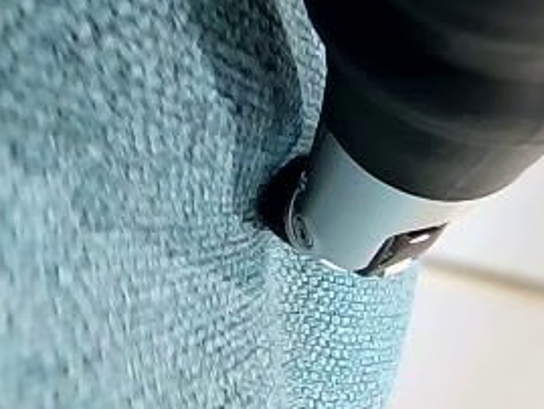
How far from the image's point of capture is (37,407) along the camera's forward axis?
0.08 meters

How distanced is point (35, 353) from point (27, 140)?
27 mm

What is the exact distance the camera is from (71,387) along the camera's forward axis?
0.269 feet

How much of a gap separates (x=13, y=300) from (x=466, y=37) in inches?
2.28

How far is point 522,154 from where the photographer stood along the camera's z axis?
7.8 cm

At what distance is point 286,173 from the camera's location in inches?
3.99

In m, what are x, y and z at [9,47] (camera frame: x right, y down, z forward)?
(-0.028, -0.017, 0.063)

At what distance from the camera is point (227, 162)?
0.291ft

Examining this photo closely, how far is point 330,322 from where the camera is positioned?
0.458 feet

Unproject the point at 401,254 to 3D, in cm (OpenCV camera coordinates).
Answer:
(1.8, 0.7, 9.4)

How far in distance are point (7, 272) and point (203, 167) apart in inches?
1.12

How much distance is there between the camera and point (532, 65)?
67 mm

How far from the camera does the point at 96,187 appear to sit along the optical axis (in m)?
0.08

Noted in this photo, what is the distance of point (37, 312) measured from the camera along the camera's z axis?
77mm

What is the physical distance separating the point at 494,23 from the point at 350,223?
1.36 inches

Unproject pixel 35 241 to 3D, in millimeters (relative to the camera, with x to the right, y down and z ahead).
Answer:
(-29, 5, 75)
